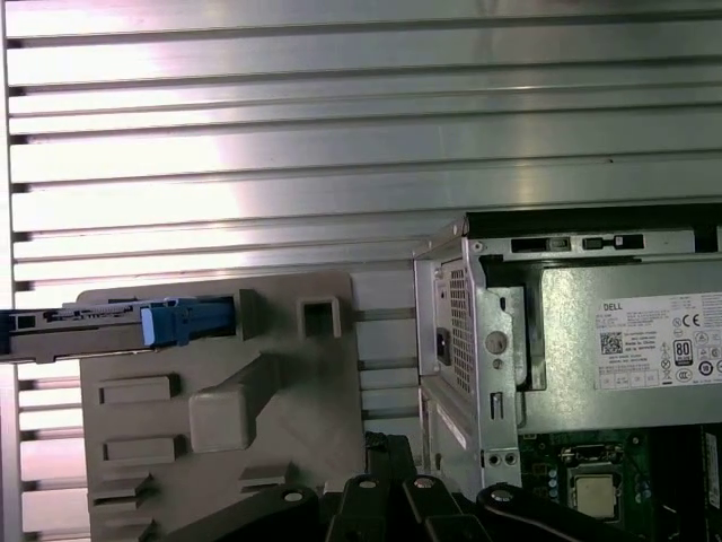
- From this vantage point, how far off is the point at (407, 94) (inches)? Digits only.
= 14.5
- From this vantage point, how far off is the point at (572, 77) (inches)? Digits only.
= 14.7
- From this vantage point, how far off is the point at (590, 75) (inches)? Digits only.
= 14.7
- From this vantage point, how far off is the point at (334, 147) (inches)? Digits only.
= 14.4
